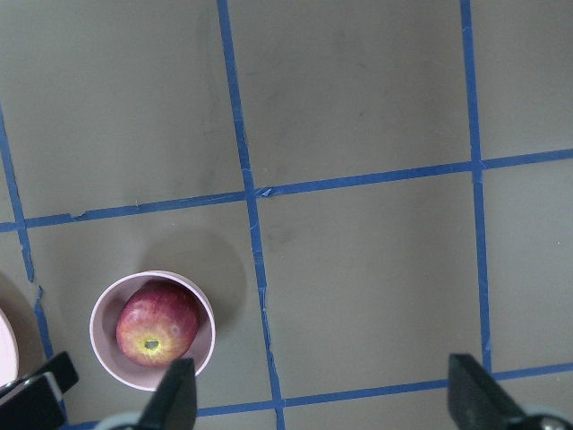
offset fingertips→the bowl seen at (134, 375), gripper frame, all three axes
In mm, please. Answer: Left 166 mm / down 126 mm / forward 237 mm.
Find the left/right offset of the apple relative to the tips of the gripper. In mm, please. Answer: Left 132 mm.
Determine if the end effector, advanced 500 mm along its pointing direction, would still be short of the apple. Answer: No.
